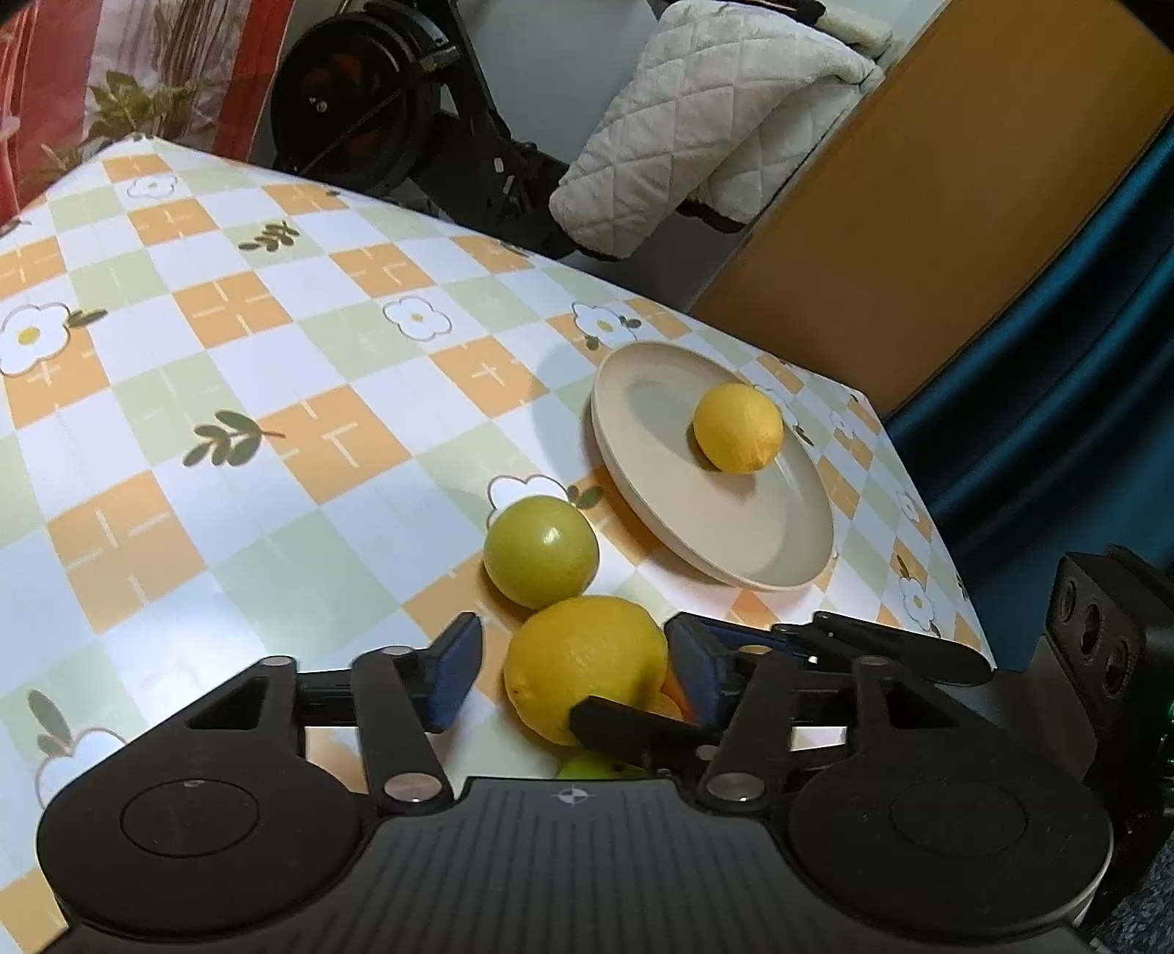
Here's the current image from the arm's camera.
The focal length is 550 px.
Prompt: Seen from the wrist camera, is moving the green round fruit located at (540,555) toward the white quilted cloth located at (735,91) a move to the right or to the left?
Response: right

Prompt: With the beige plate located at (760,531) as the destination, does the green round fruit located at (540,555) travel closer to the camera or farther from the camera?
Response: farther

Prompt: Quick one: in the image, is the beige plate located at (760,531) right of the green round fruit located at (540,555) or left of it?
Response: right

